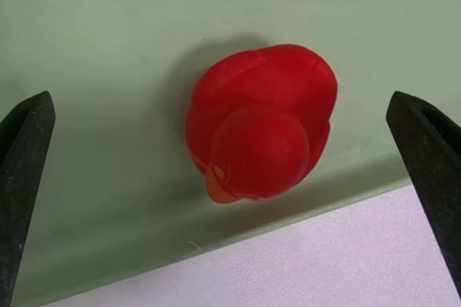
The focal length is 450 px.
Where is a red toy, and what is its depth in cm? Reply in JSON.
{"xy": [263, 97], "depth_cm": 12.9}
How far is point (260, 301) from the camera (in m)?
0.17
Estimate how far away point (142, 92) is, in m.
0.15
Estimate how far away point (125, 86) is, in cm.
15.1
